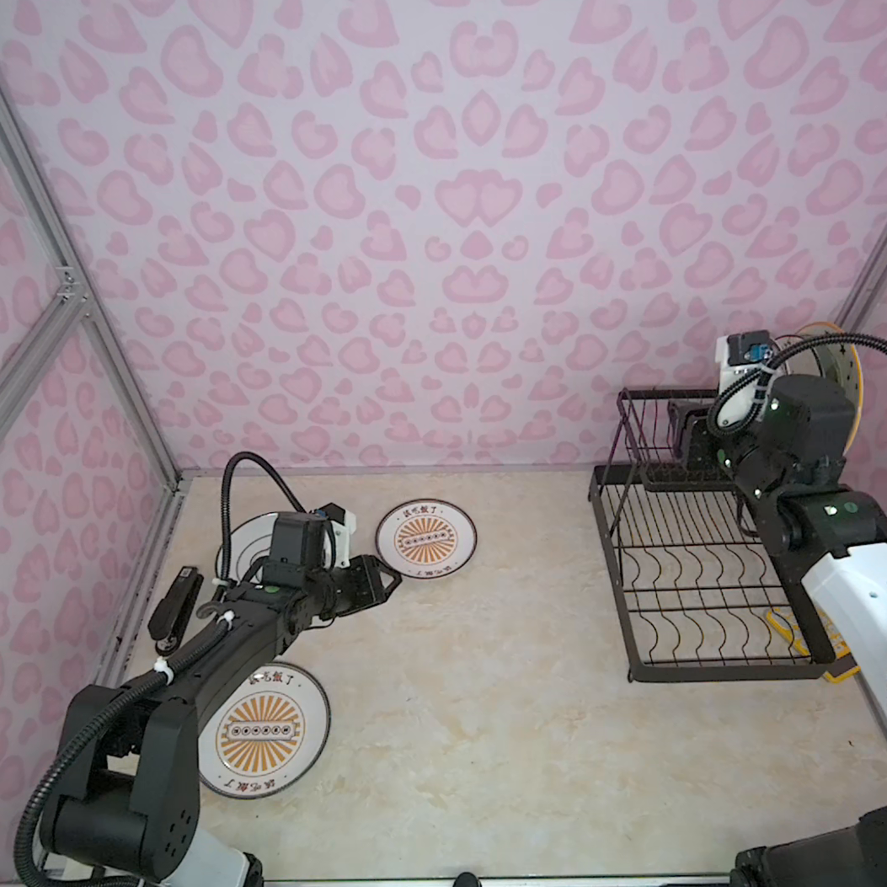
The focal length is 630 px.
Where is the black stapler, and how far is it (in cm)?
(188, 582), 104.6 cm
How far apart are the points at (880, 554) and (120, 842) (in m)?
0.61
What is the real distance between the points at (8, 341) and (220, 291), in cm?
30.0
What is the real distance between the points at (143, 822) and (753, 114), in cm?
102.7
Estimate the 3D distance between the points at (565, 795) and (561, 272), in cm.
76.3
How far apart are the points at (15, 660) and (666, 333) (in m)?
1.06
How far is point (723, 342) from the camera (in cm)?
63.9
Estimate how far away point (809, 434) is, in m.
0.53
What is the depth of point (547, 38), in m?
0.75
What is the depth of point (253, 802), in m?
0.84
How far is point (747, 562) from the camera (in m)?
1.07
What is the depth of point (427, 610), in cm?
104.1
